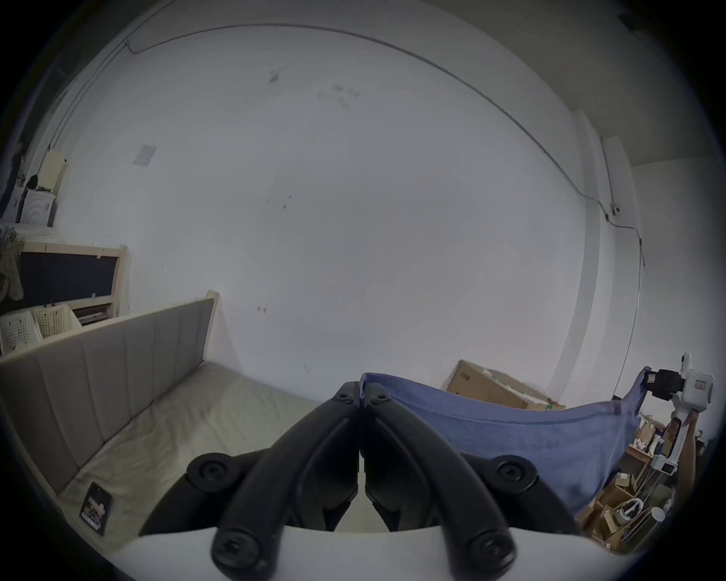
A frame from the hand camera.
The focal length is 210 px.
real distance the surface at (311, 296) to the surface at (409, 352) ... 64.6 cm
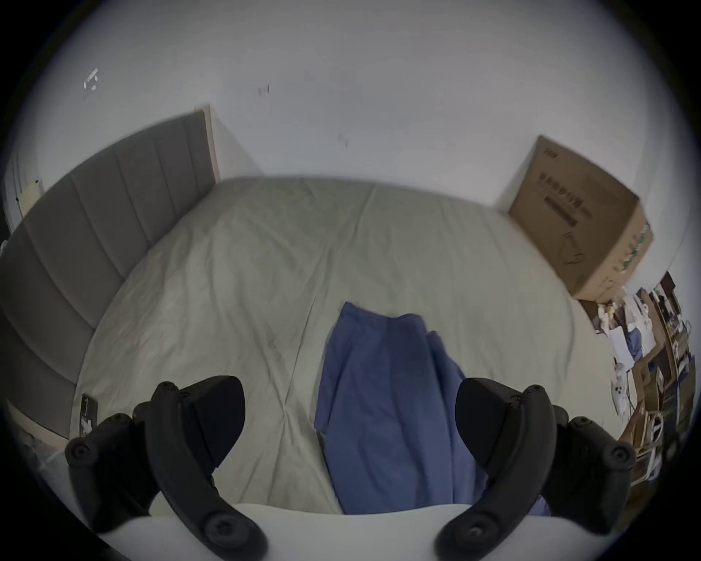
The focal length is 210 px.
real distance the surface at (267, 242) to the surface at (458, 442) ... 54.5 cm
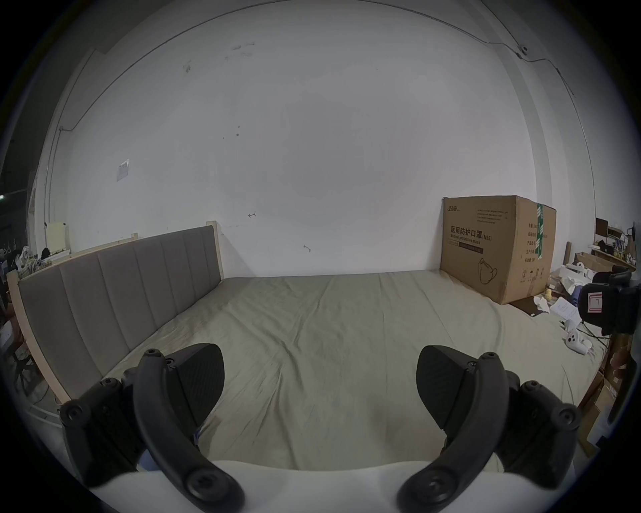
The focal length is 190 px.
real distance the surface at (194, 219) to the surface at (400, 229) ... 137.1 cm
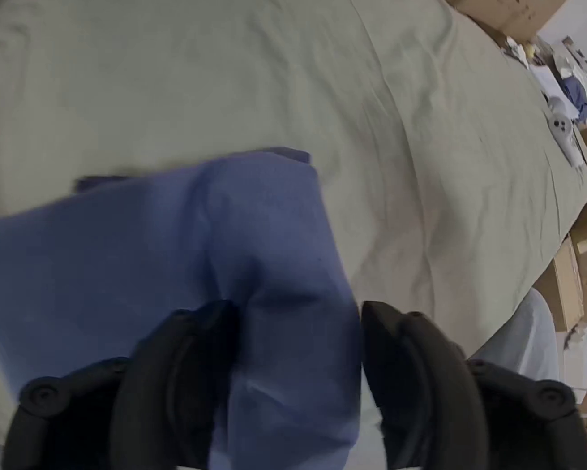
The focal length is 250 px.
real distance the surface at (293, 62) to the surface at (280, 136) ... 9.0 cm
